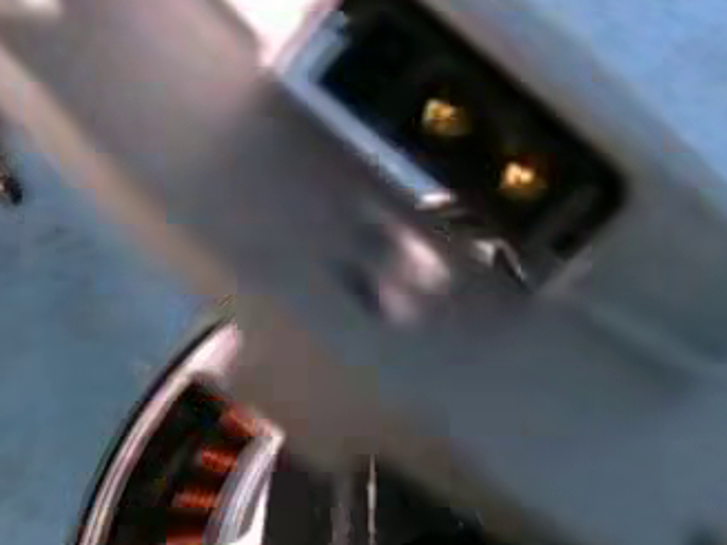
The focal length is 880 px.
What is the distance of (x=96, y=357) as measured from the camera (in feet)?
0.62

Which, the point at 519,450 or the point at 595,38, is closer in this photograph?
the point at 519,450

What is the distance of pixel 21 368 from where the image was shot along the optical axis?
7.91 inches

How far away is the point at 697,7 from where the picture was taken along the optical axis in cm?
16.2

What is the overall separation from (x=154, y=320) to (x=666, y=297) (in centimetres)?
13.6

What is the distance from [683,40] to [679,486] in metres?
0.12

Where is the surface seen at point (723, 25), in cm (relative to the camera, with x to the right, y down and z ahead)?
(6.7, -4.6, 15.7)

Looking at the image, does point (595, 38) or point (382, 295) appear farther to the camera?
point (595, 38)

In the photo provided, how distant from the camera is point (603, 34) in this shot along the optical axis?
17.0 cm

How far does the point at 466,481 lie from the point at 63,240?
189 millimetres

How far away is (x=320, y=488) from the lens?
2.65 inches

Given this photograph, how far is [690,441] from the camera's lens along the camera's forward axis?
0.07m

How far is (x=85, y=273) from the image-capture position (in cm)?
20.8

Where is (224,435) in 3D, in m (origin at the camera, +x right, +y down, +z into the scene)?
(-0.020, 0.023, 0.127)

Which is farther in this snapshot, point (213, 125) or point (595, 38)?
point (595, 38)

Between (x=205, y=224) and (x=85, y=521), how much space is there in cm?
8.4

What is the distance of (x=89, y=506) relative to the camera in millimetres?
121

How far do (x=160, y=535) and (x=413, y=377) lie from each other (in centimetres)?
8.2

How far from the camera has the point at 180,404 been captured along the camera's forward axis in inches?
5.08

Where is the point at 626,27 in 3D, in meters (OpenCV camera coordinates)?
(0.052, -0.048, 0.168)
